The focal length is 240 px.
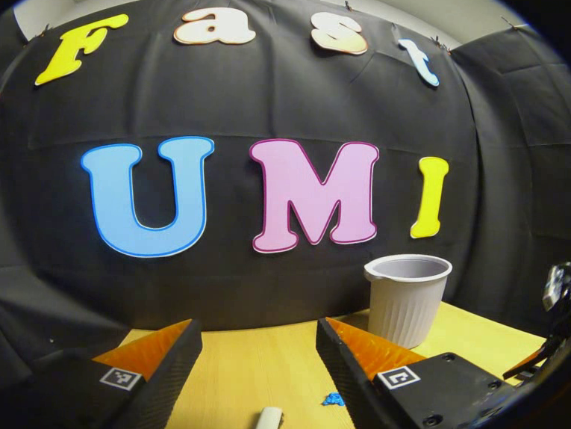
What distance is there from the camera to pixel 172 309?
0.553 m

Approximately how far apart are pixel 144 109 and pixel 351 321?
899 mm

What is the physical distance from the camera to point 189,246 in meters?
0.523

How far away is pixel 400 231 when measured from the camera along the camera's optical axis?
2.182ft

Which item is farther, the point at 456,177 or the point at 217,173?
the point at 456,177

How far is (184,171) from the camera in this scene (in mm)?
490

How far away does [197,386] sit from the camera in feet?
1.268

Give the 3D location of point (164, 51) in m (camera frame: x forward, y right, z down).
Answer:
(0.415, -0.290, -0.482)

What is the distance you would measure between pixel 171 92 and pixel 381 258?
2.418ft

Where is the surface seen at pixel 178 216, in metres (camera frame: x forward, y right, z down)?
(0.501, -0.240, 0.005)

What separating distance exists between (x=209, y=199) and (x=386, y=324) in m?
0.566

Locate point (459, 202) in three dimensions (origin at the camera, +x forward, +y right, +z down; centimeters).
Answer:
(71.9, 65.7, -4.8)

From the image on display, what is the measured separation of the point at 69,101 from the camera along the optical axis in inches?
14.30

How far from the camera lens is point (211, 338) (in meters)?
0.604

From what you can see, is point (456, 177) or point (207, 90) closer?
point (207, 90)

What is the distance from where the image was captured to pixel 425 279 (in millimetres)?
451

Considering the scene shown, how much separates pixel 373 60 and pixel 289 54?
28.5cm

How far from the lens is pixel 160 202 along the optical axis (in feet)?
1.596

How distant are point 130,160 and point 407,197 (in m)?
0.751

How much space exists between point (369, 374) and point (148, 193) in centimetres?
54.5

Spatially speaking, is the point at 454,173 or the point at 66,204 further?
the point at 454,173
